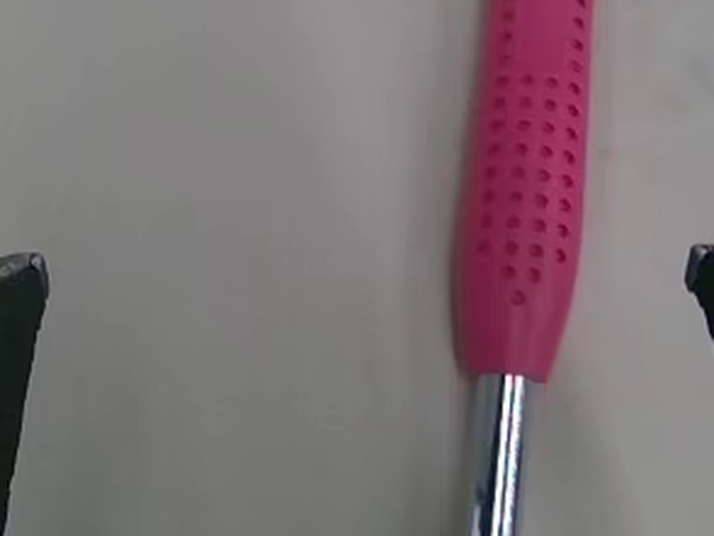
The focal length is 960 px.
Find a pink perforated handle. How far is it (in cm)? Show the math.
Location: (523, 202)
Edges: (475, 119), (586, 128)
Size in pixels = √((586 − 475)² + (128 − 119)²) = 111 px
Actual size ≈ 1.9 cm
Distance = focal length × actual size / size in pixels = 960 × 1.9 / 111 = 16.4 cm
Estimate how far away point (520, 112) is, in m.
0.167
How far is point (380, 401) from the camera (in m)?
0.167
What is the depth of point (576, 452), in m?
0.158
